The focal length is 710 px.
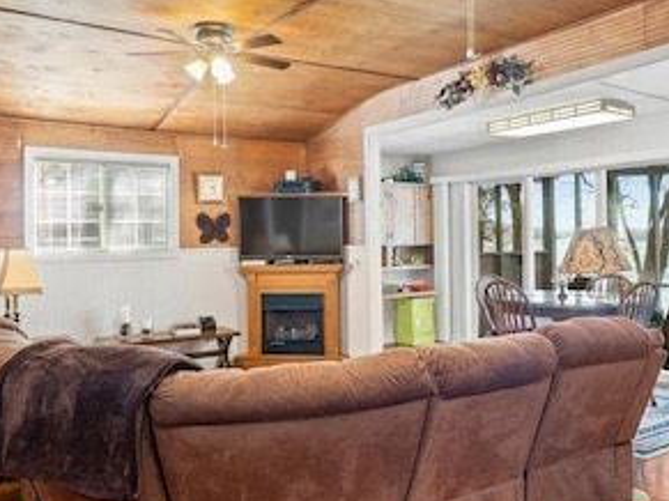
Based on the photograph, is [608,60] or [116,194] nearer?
[608,60]

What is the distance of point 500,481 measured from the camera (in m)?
2.63

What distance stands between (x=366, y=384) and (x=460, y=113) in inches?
144

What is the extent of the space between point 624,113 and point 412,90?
170cm

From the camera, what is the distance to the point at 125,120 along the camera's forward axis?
6.73m

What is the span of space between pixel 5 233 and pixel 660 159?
571 centimetres

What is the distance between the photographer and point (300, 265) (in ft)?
23.5

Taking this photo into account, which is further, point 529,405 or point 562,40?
point 562,40

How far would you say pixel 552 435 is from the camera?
2.75 m

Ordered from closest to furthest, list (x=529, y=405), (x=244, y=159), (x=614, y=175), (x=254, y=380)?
(x=254, y=380) < (x=529, y=405) < (x=614, y=175) < (x=244, y=159)

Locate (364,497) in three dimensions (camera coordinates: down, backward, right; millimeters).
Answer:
(766, -2259, 100)

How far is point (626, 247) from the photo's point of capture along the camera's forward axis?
20.6 feet

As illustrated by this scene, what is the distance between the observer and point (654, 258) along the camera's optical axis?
6054 millimetres

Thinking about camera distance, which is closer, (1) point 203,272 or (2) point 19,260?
(2) point 19,260

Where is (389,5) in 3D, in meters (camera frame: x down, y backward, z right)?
(-1.47, -4.16, 0.34)

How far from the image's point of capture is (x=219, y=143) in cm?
743

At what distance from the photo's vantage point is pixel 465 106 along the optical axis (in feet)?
17.1

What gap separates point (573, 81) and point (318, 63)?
1917 mm

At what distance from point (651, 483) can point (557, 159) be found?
12.4ft

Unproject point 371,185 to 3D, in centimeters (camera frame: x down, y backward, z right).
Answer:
(-63, -670, 36)

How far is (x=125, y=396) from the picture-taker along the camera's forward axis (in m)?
2.11

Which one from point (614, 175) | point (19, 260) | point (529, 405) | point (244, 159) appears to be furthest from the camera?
point (244, 159)

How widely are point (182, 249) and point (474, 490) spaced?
5.21 meters
